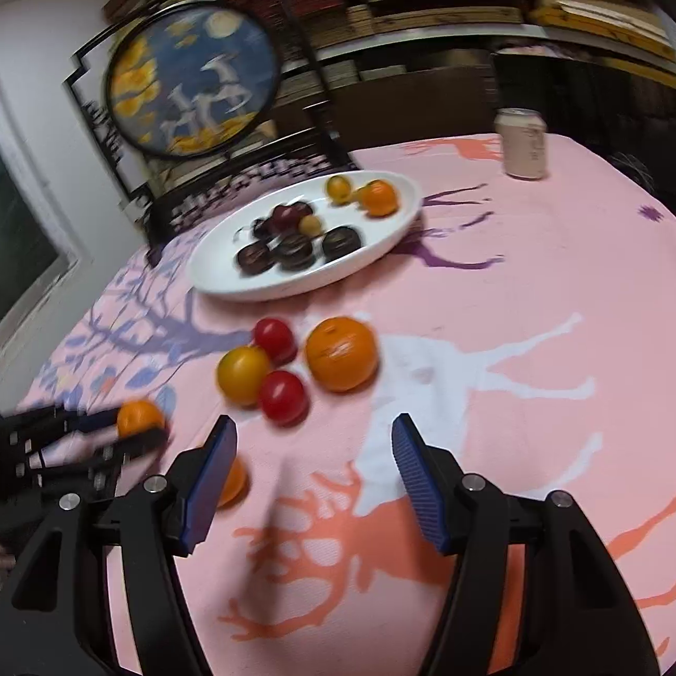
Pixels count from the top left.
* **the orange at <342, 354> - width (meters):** 0.042
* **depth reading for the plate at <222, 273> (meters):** 0.335
